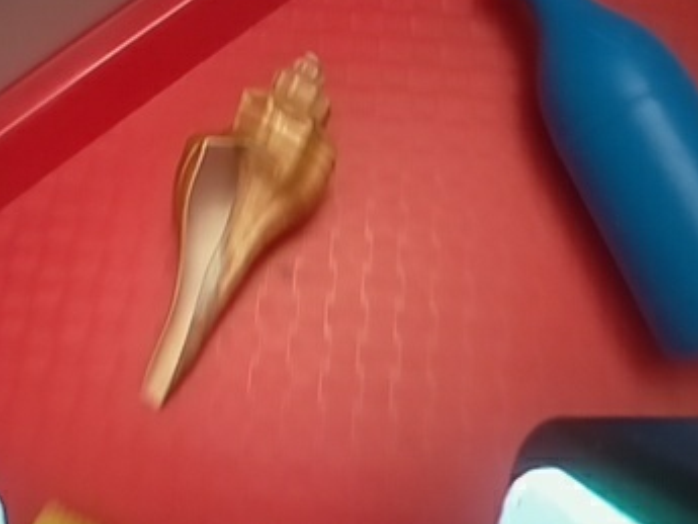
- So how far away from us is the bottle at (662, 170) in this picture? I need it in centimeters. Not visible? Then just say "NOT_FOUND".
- roughly 15.1 cm
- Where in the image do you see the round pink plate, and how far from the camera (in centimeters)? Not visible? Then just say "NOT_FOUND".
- NOT_FOUND
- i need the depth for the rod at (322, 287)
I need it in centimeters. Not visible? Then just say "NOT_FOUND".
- NOT_FOUND
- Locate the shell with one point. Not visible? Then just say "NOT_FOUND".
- (249, 201)
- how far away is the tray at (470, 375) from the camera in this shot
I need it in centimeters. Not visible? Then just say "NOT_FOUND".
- roughly 16.7 cm
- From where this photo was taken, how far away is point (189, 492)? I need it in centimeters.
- roughly 15.3 cm
